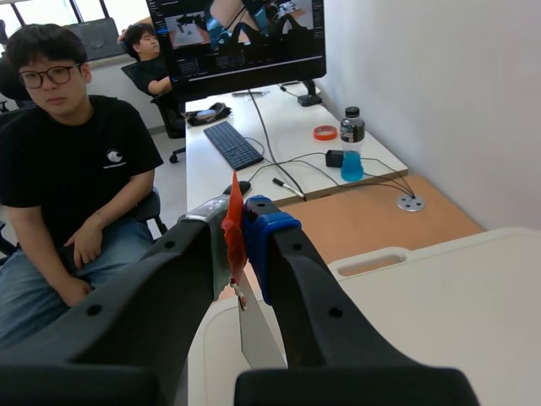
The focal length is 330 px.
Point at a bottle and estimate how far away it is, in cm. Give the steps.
Position in the image: (352, 127)
Edge pixels: (352, 106), (352, 181)
Size in the image = 181 − 106 = 75 px
Real size ≈ 22.7 cm
Distance from the camera = focal length × real size ÷ size in the image = 330 × 22.7 ÷ 75 = 99.9 cm
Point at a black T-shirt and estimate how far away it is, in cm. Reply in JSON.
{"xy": [66, 169], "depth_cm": 103.2}
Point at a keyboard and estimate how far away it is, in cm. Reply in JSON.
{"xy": [241, 156], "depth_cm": 119.9}
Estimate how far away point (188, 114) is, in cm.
155.8
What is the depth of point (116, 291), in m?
0.069
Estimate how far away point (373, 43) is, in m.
1.117
